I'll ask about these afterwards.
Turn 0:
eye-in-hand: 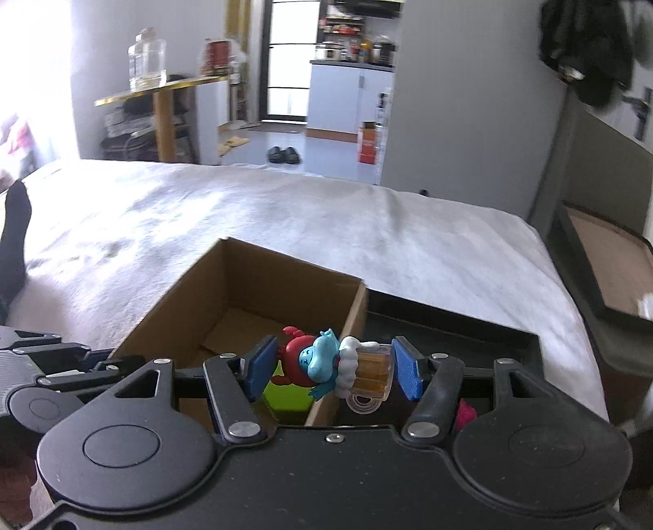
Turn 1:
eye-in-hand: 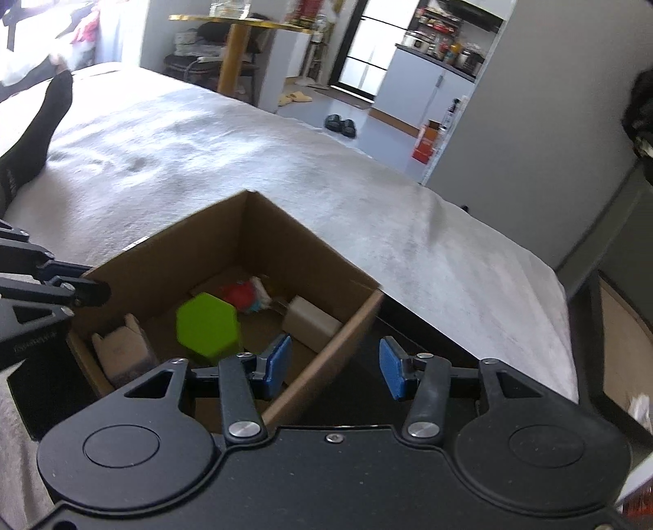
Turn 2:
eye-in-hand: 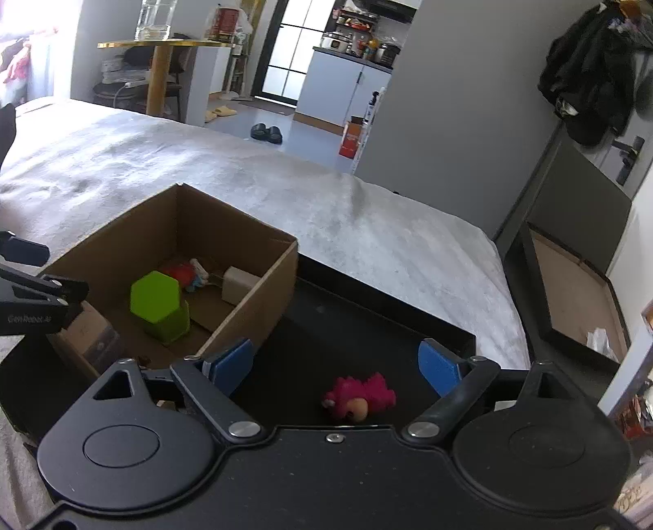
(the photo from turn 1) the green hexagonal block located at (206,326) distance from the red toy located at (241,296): 5.7 cm.
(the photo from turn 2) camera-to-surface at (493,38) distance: 101.4 cm.
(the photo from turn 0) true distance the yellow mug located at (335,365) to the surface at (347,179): 189.3 cm.
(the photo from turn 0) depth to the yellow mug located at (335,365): 11.9 cm.
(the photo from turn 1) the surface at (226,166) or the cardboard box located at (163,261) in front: The cardboard box located at (163,261).
